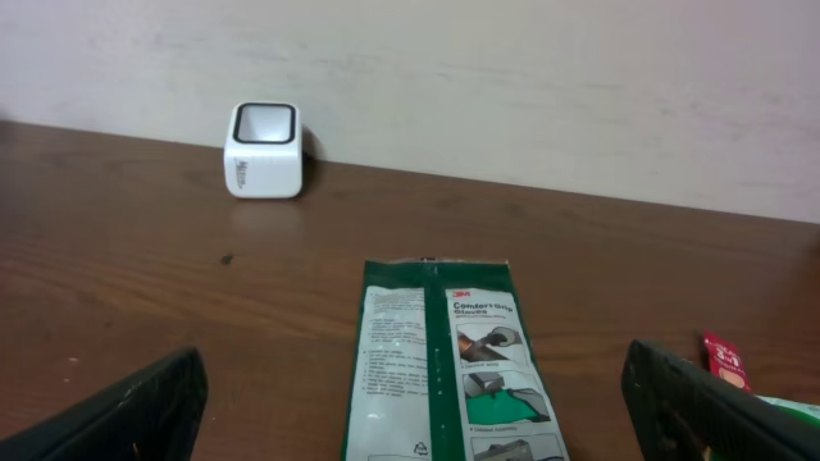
(1) Lateral offset direction of the red stick packet relative to the TCP: left or right?
Solution: right
(2) How far is the red stick packet in front of your fingers, counting only the gripper's forward direction?
Solution: 0.188 metres
